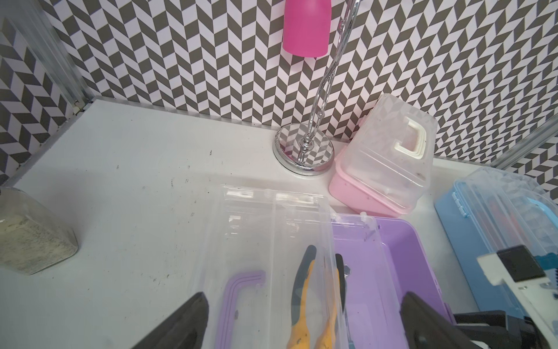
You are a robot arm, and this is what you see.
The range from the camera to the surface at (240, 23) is 363 millimeters.
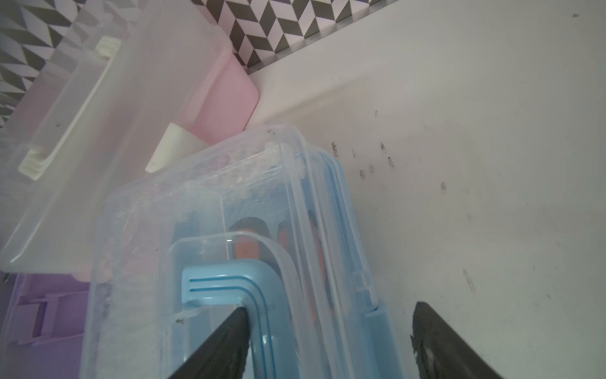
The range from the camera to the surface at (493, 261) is 175 millimeters.
